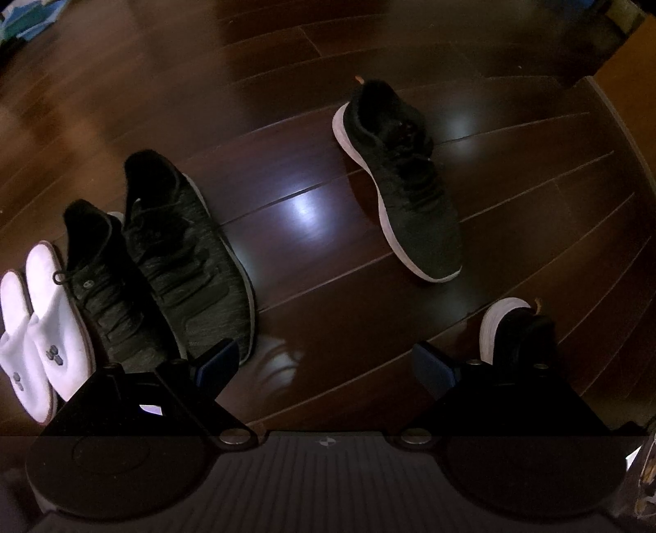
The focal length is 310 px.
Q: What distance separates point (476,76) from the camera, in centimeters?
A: 46.1 centimeters
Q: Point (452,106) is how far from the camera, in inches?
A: 17.1 inches
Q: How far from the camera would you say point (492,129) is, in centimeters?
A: 43.3 centimeters
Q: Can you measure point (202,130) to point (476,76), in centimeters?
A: 51.6 centimeters
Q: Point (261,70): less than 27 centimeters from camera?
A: no
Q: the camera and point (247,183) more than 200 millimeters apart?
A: yes
